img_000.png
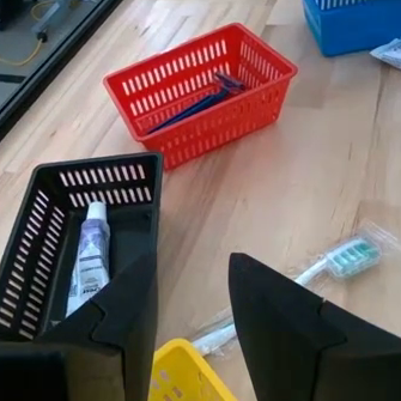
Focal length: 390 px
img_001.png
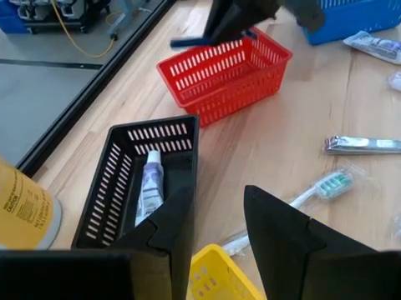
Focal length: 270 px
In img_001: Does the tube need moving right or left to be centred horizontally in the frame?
left
